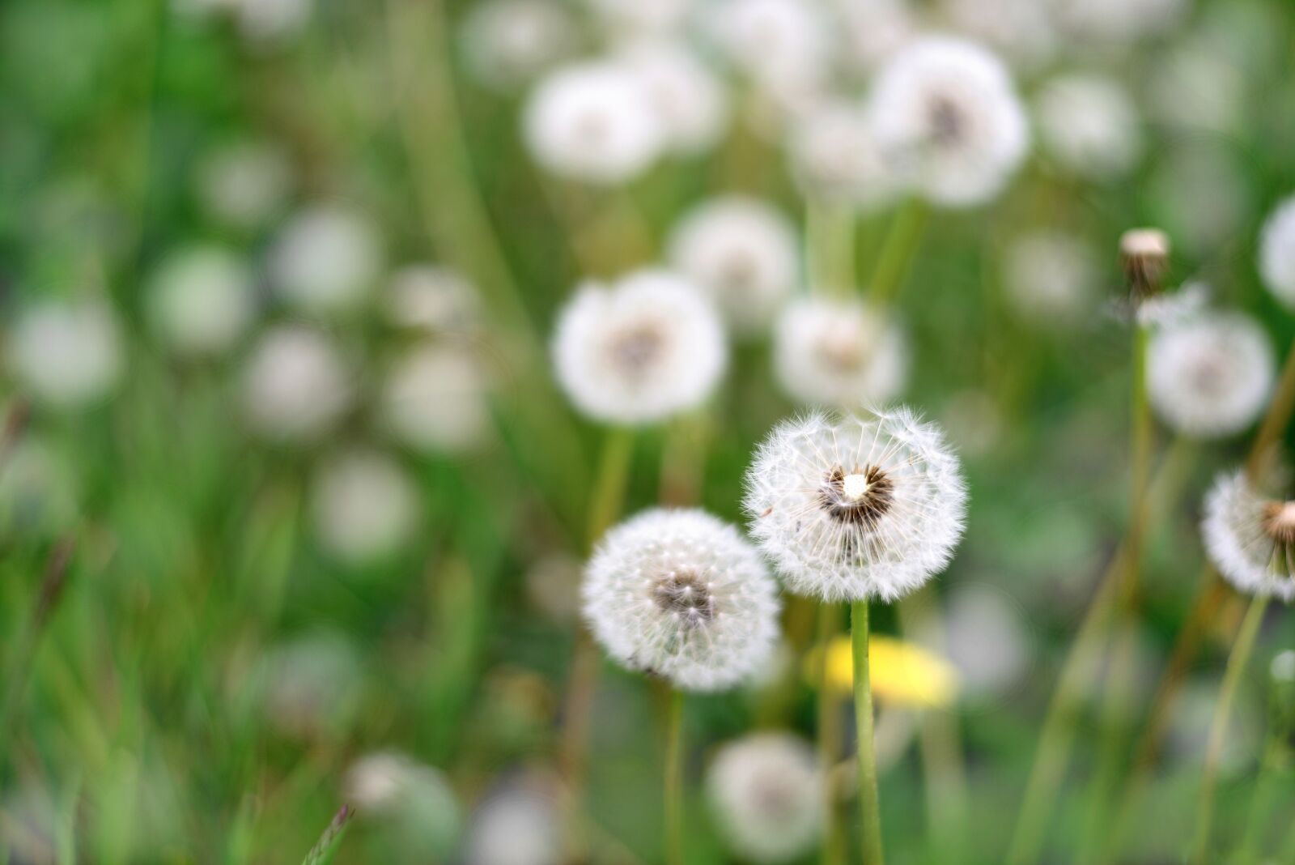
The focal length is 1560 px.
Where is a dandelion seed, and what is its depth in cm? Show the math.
Position in the image: (855, 504)
Endpoints: (744, 504), (964, 504)
Size in the image = 964 − 744 = 220 px
Actual size ≈ 4.5 cm
Distance from the camera = focal length × actual size / size in the image = 1560 × 4.5 / 220 = 31.9 cm
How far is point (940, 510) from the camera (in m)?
0.320
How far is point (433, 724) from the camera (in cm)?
46.6
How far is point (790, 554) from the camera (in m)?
0.314
